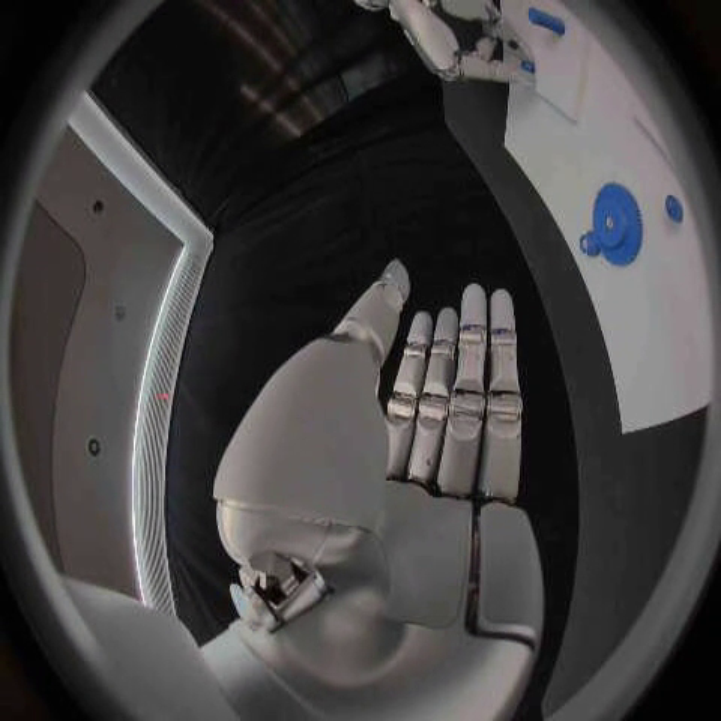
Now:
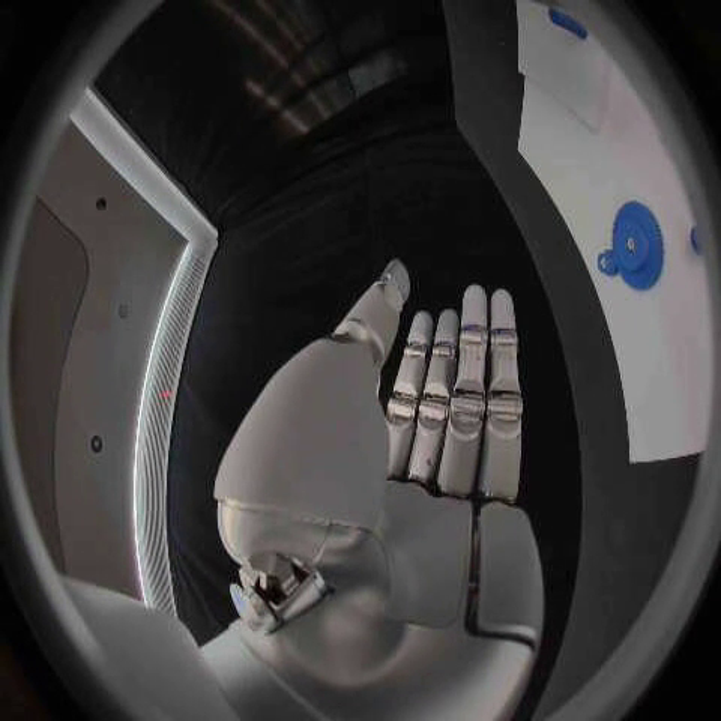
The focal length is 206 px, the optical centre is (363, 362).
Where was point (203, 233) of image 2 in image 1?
[199, 235]
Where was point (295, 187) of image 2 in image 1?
[290, 188]
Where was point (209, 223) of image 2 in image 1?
[204, 225]
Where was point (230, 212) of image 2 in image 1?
[226, 214]
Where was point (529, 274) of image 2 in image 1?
[521, 268]
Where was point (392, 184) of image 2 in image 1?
[386, 184]
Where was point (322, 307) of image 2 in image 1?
[318, 305]
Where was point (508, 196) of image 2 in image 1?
[497, 191]
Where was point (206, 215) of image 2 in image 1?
[201, 217]
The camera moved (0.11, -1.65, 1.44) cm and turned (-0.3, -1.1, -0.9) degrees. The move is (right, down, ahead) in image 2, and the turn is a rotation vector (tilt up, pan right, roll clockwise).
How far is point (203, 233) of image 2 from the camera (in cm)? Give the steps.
Same point in image 1: (199, 235)
Lens distortion: too large to triangulate
Depth ≈ 123.8 cm
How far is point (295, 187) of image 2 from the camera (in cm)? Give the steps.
Same point in image 1: (290, 188)
Lens distortion: too large to triangulate
Depth ≈ 111.3 cm
